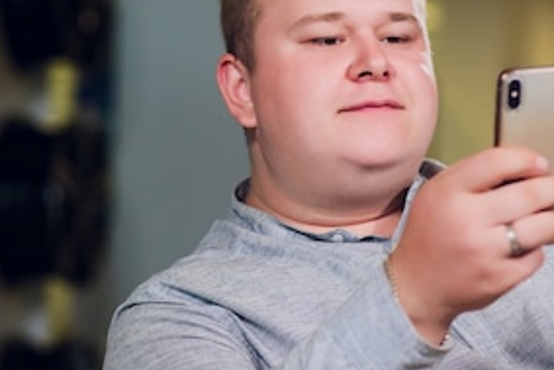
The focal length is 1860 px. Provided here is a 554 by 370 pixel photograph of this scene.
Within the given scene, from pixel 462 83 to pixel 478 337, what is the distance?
603 centimetres

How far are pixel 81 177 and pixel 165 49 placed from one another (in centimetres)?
70

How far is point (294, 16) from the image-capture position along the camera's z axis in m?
1.75

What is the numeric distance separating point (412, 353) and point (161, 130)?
15.0 feet

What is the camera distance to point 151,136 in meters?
5.81

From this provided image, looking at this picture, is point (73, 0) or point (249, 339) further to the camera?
point (73, 0)

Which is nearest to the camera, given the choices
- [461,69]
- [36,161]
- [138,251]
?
[36,161]

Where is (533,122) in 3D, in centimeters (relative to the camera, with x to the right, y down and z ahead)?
(19, -5, 140)

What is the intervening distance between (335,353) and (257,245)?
0.50m

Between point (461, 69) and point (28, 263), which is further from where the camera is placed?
point (461, 69)

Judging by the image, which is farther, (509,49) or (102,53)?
(509,49)

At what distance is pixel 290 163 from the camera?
1.75 meters

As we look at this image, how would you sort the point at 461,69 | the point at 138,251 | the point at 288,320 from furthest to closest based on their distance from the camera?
the point at 461,69 → the point at 138,251 → the point at 288,320

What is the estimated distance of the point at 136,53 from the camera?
230 inches

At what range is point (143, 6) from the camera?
5818 mm

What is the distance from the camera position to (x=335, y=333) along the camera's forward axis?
128cm

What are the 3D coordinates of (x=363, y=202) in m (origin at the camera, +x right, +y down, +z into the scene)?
(0.08, 0.02, 1.77)

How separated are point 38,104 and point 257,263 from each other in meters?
3.58

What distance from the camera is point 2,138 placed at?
16.1 feet

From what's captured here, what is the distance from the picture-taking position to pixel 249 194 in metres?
1.87

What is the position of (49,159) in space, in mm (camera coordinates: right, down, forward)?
(-597, -67, 4860)

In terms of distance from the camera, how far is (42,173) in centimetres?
480

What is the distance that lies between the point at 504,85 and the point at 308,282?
0.34 meters
